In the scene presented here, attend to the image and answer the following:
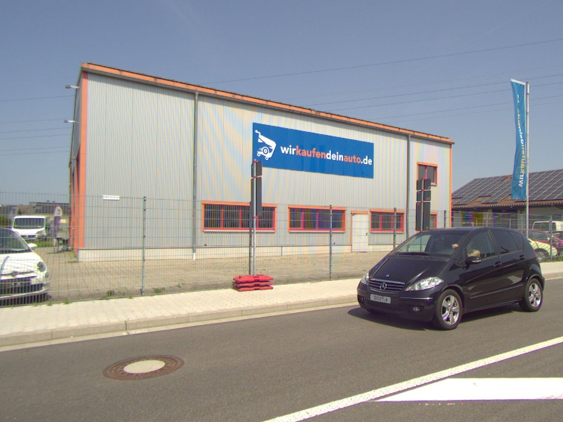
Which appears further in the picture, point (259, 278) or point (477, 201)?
point (477, 201)

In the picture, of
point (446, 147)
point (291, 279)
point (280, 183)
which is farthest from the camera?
point (446, 147)

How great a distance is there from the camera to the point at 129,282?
992 centimetres

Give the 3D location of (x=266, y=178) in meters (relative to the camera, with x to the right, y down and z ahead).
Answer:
(-0.77, -1.59, 19.30)

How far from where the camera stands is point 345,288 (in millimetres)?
8915

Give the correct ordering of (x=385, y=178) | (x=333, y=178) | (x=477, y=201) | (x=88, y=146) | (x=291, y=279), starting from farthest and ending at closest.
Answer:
(x=477, y=201)
(x=385, y=178)
(x=333, y=178)
(x=88, y=146)
(x=291, y=279)

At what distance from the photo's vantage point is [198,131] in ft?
58.0

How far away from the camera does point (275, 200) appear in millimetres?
19526

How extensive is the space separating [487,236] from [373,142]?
1627 cm

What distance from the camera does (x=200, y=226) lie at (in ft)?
57.6

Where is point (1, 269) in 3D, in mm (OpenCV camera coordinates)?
(-5224, 1044, 7319)

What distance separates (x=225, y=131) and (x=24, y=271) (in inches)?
470

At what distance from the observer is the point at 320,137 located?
20982 mm

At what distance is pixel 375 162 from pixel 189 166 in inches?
449

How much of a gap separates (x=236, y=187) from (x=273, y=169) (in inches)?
88.4

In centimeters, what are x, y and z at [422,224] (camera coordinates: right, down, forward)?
(450, 41, 1202)

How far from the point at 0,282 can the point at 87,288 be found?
2.06m

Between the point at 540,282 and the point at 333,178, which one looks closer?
the point at 540,282

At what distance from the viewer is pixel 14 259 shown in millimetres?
7659

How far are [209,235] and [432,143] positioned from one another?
16.7 meters

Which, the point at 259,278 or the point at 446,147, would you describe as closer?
the point at 259,278

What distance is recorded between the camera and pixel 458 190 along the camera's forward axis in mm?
53262

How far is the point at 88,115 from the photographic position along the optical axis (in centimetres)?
1547
